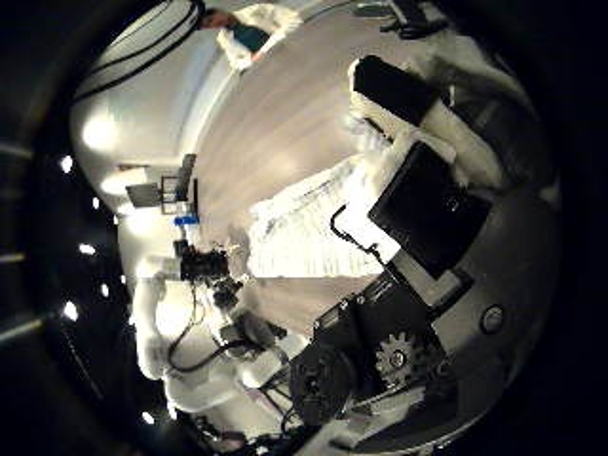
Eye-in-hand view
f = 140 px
(1) Tell me the distance from the camera to the spot at pixel <270, 320>. [centimeters]
Solution: Depth: 54 centimeters.
(2) Measured from the camera, is the spot at pixel <204, 202> farther than the spot at pixel <225, 152>? Yes or no?
Solution: yes
(3) How far is the spot at pixel <320, 225> from me, looking through this camera? [centimeters]
Solution: Looks like 32 centimeters.
(4) I need to know which of the spot at pixel <278, 200> and the spot at pixel <344, 253> is farther from the camera.
Solution: The spot at pixel <278, 200> is deeper.
(5) Depth reading at the spot at pixel <303, 120>? [centimeters]
Solution: The camera is 32 centimeters from the spot at pixel <303, 120>.
(6) Can you estimate how far the spot at pixel <270, 320> is from the spot at pixel <225, 152>? [centimeters]
Solution: Just about 83 centimeters.
